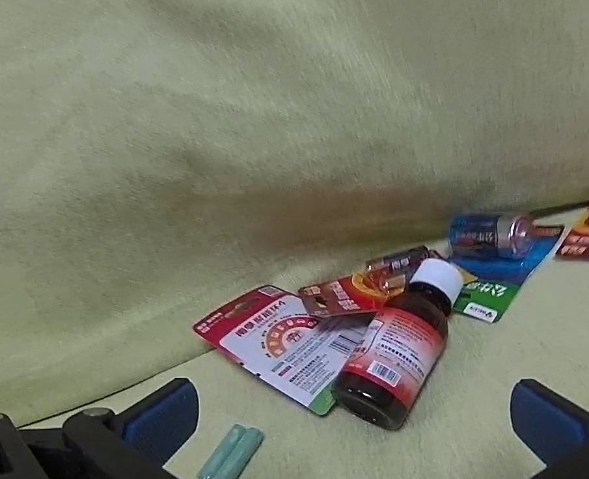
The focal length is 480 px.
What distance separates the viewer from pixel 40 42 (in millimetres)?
285

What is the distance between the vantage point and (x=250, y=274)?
37.2 cm

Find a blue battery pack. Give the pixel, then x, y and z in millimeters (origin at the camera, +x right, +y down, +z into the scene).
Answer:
(498, 245), at (142, 3, 318)

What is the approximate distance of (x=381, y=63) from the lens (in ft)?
0.985

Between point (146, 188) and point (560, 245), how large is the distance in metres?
0.291

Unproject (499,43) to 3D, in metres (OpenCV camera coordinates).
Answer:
(0.133, -0.134, 0.285)

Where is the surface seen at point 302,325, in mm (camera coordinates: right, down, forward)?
(5, 59, 332)

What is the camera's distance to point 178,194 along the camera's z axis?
1.054 feet

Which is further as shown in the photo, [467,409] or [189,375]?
[189,375]

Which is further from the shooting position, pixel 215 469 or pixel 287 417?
pixel 287 417

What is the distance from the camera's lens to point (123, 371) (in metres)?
0.346

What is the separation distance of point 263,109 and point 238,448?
0.206 meters

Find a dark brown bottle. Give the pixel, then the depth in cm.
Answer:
(397, 345), 25.2 cm

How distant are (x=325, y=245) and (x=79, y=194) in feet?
0.612

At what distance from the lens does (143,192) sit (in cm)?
31.5

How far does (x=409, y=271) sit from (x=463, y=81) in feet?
0.454

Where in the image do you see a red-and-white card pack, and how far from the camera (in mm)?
[276,343], 317 mm

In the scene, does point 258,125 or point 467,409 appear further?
point 258,125

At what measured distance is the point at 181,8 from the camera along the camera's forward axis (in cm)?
28.7

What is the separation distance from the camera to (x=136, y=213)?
321 mm
